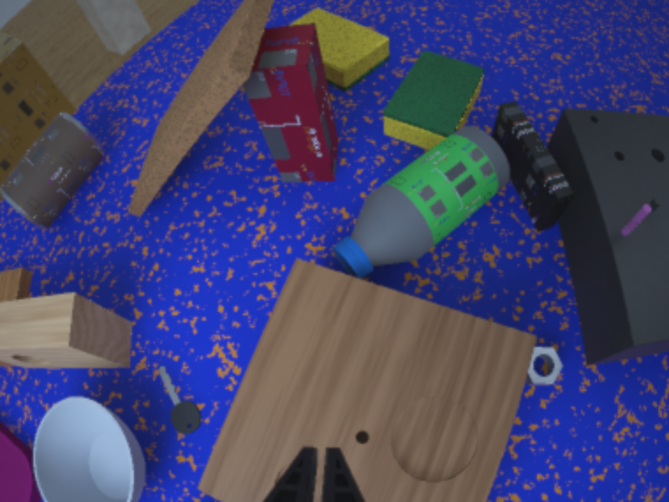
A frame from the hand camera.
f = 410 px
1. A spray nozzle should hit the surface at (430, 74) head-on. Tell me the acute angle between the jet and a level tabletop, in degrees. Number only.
90
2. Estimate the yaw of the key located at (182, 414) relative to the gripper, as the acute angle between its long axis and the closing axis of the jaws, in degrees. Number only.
55
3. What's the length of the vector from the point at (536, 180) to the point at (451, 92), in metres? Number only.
0.115
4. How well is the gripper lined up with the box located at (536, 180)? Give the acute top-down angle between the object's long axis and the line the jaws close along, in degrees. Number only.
74
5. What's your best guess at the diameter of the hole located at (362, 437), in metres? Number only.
0.008
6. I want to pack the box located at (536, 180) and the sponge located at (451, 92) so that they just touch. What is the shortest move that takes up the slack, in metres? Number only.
0.028
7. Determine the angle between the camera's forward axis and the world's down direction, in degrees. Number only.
26
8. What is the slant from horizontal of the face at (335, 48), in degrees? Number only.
0
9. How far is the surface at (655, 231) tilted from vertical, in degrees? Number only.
90
